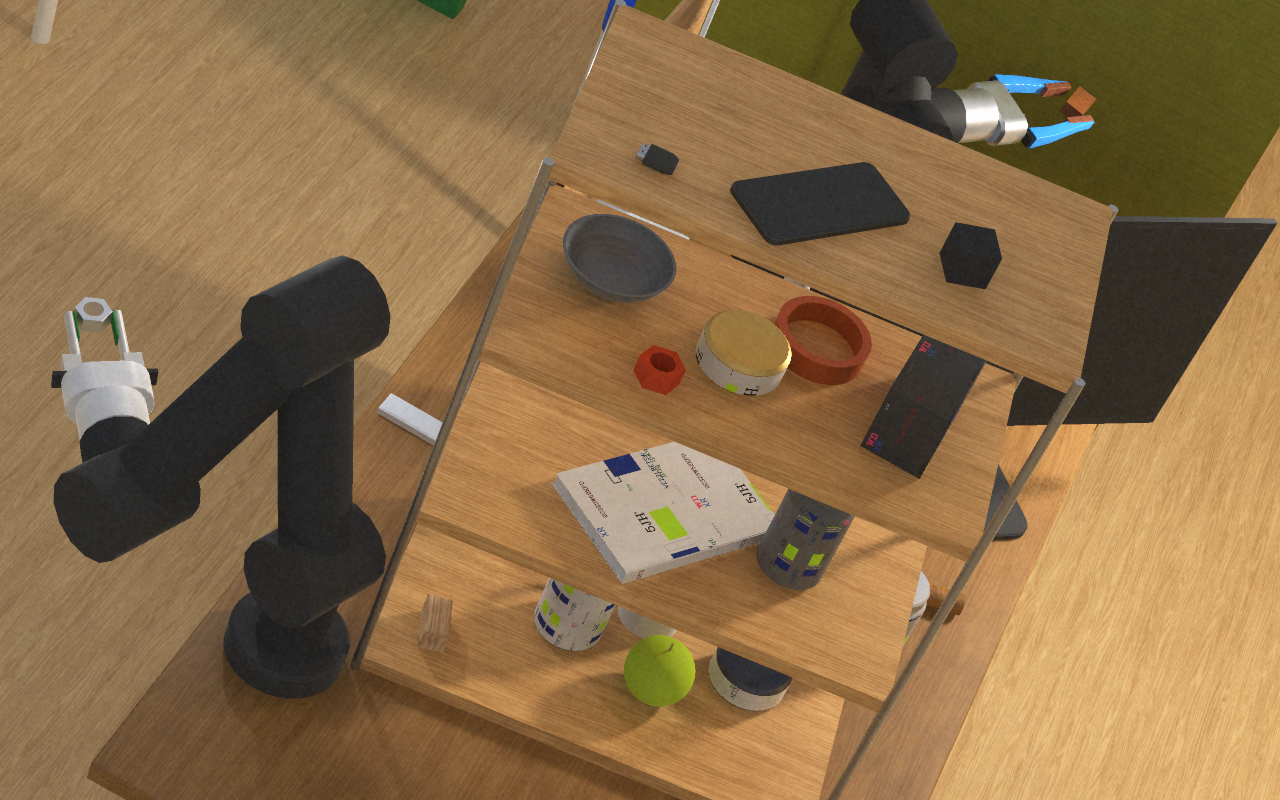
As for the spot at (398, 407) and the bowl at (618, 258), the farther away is the spot at (398, 407).
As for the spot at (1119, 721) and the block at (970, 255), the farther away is the spot at (1119, 721).
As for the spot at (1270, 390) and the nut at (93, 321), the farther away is the spot at (1270, 390).
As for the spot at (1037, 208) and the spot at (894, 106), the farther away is the spot at (894, 106).
